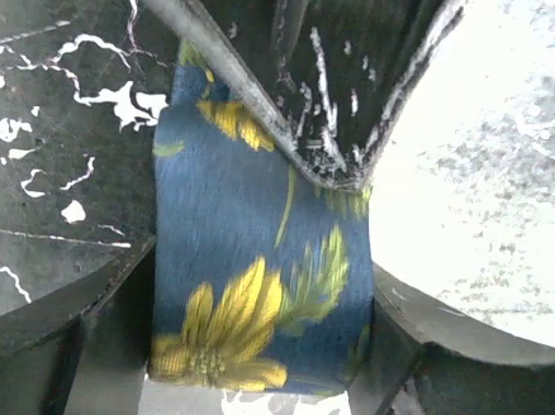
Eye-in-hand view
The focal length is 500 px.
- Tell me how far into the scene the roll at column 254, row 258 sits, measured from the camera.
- 10.1 cm
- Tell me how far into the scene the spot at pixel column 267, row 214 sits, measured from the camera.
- 10.2 cm
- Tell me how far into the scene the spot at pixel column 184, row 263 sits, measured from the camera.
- 10.0 cm
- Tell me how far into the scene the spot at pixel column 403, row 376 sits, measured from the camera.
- 8.6 cm
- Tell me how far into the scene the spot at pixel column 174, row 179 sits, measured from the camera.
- 10.0 cm
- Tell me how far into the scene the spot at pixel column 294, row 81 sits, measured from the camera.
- 8.8 cm
